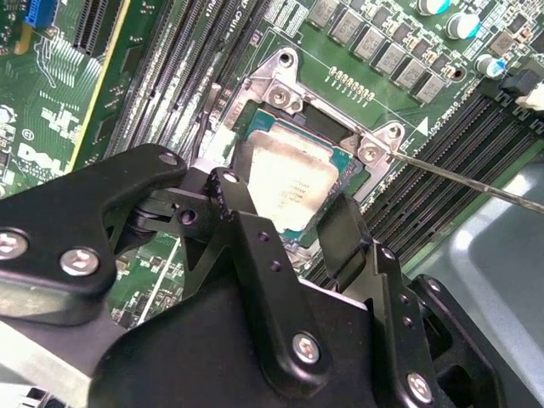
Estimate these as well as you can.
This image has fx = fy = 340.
closer to camera: the spot at pixel <26, 120> or the spot at pixel <338, 386>?
Answer: The spot at pixel <338, 386>
Distance of the spot at pixel <328, 114> from camera < 6 cm?
Answer: No
camera to the spot at pixel <280, 165> distance pls
Answer: 14.9 cm
What depth does the camera see the spot at pixel <19, 235> at?
Answer: 6.1 cm
The spot at pixel <111, 31> closer than 8 cm to the lens?
Answer: No
If you measured straight from the spot at pixel <19, 235> to the spot at pixel <26, 120> with a ruler, what would you get?
Answer: 11.8 cm
I'd like the distance from the camera to the spot at pixel <361, 330>.
Answer: 8.6 cm
